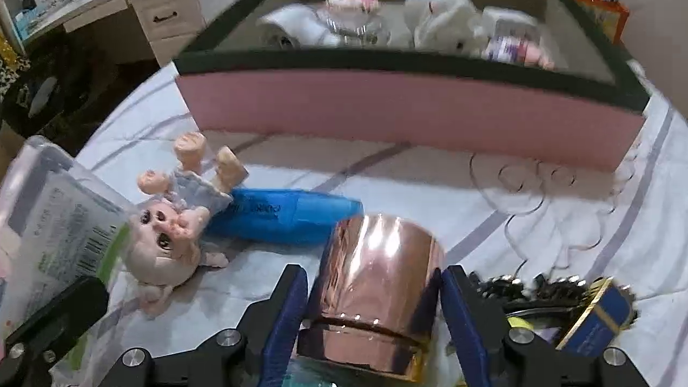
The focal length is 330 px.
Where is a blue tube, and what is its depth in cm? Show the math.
Location: (289, 216)
Edges: (283, 243), (287, 189)
Size in the image = sqrt((287 - 283)^2 + (243 - 189)^2) = 54 px
Actual size: about 2.4 cm
Distance from the camera = focal length * actual size / size in the image = 330 * 2.4 / 54 = 14.7 cm
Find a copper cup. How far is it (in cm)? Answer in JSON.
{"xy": [370, 314], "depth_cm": 9.3}
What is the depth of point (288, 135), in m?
0.194
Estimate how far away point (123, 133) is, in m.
0.207
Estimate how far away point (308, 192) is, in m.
0.149
